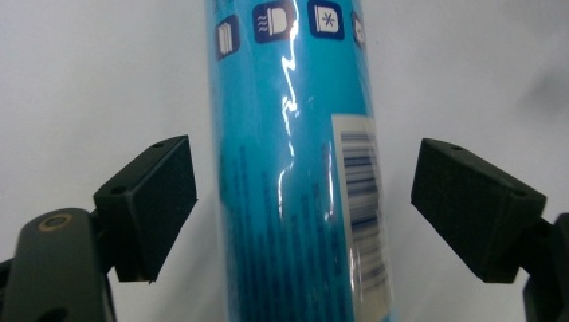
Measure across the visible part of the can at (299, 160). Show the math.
Actual size ~ 5.0 cm
Opposite edges: (217, 167), (376, 154)
Size in the image = sqrt((376 - 217)**2 + (167 - 154)**2) = 160 px
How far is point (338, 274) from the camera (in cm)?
7.9
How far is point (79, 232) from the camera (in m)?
0.062
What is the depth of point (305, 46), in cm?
8.4
